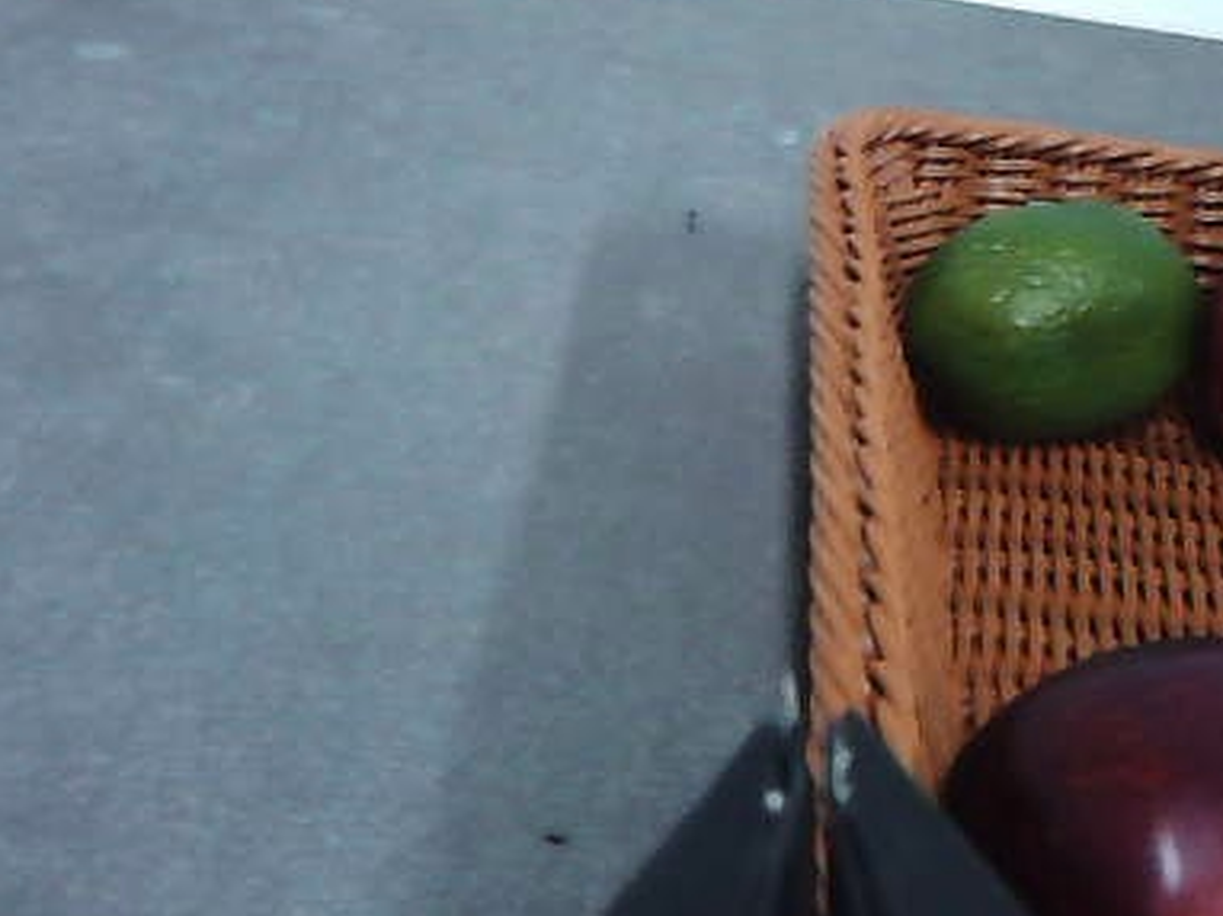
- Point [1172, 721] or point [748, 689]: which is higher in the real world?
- Point [1172, 721]
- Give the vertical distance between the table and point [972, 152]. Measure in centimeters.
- 5.8cm
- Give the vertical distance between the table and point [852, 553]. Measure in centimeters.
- 6.4cm
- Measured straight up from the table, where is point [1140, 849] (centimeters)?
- 6.3cm
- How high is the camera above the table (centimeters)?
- 20.6cm
